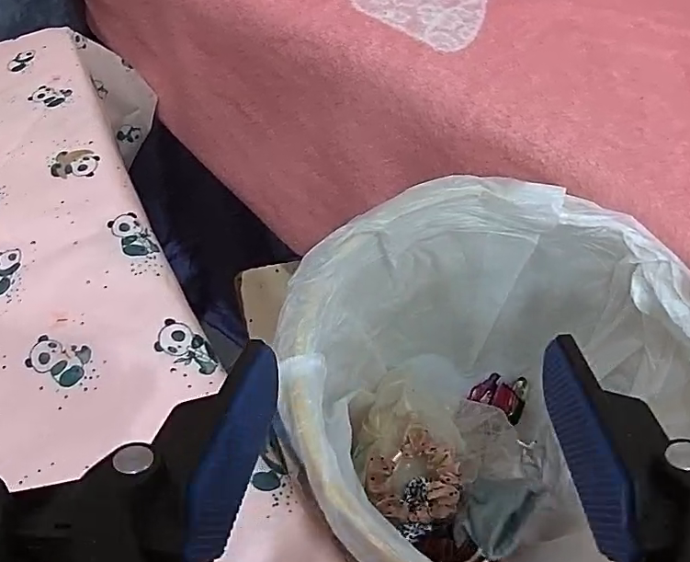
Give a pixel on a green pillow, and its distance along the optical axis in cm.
Not visible.
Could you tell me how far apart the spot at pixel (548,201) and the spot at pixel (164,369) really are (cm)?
24.0
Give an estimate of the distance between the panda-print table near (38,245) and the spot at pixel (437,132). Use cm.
27.2
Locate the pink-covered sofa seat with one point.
(497,79)
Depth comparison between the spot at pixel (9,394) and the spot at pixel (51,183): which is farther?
spot at pixel (51,183)
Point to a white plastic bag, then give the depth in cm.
(589,263), 34.4 centimeters
